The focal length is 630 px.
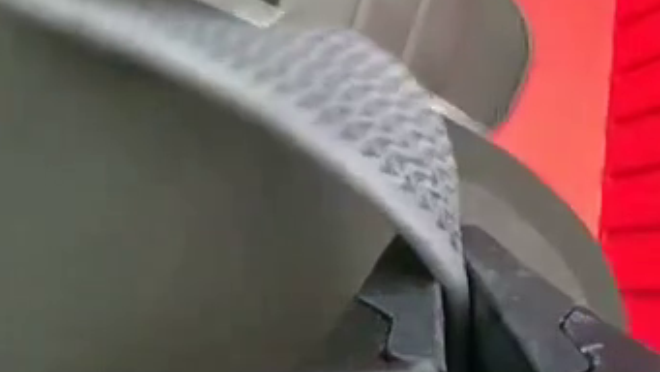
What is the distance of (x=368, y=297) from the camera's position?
0.252 ft

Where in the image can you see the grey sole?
[328,97]

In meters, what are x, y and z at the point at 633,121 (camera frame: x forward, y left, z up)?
(0.315, -0.161, 0.034)

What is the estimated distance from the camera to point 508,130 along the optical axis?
0.31m

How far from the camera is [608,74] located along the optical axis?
0.34m

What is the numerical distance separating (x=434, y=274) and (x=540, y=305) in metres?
0.01

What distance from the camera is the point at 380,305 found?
0.246 feet

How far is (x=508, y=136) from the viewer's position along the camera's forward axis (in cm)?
31.1

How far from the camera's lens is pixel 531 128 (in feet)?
1.04

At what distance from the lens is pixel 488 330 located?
7.9 cm

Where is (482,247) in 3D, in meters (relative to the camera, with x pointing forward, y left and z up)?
(0.093, -0.023, -0.009)

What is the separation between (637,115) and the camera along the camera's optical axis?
0.31 metres
